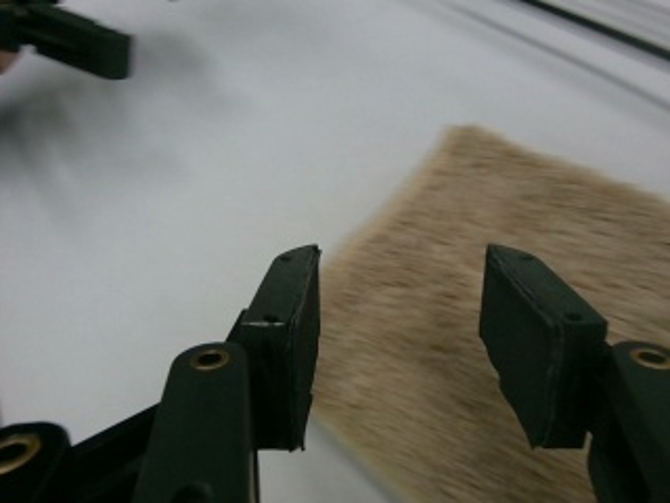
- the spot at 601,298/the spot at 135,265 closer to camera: The spot at 601,298.
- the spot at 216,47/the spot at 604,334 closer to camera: The spot at 604,334.
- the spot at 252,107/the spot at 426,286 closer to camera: The spot at 426,286.
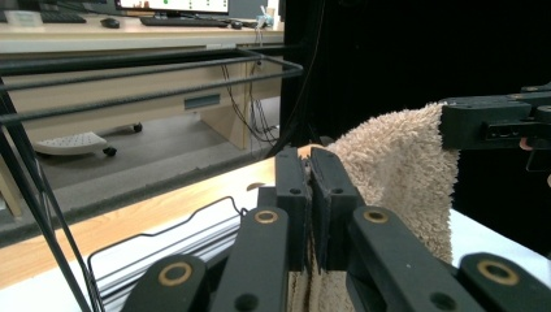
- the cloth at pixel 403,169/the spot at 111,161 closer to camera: The cloth at pixel 403,169.
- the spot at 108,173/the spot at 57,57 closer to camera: The spot at 57,57.
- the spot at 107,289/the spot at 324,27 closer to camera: The spot at 107,289.
